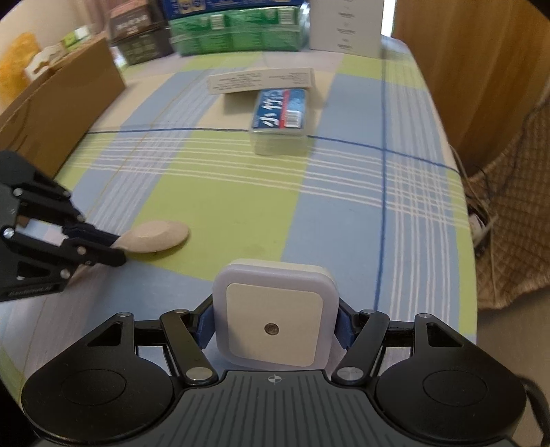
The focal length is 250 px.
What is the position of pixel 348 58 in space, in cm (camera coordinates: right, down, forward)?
(13.5, -32.1, 36.6)

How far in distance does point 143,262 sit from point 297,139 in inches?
7.18

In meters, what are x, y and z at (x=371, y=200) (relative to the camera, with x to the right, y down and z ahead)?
(0.087, -0.032, 0.216)

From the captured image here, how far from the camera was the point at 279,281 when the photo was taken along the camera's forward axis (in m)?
0.099

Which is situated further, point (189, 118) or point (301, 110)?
point (189, 118)

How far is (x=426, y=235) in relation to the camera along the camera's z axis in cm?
19.4

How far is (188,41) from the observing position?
397mm

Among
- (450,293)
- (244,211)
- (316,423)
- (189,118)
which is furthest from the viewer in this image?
(189,118)

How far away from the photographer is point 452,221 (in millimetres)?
198

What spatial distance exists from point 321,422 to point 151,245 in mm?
192

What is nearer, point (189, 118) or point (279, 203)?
point (279, 203)

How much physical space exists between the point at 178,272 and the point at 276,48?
1.431 ft

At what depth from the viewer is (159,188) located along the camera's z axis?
0.806ft

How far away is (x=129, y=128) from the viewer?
31.7 cm

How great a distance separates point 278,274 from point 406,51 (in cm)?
58.4

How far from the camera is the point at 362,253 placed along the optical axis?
0.191 meters

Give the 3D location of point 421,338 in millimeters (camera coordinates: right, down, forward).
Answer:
(48, 33, 68)

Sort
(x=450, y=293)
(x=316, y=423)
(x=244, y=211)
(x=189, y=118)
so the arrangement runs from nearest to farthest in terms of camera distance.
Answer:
(x=316, y=423) → (x=450, y=293) → (x=244, y=211) → (x=189, y=118)

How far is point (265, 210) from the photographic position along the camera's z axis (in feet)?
0.719

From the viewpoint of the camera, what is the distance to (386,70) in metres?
0.342

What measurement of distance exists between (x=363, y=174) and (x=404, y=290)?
0.116 metres

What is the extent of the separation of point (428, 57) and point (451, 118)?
0.214m
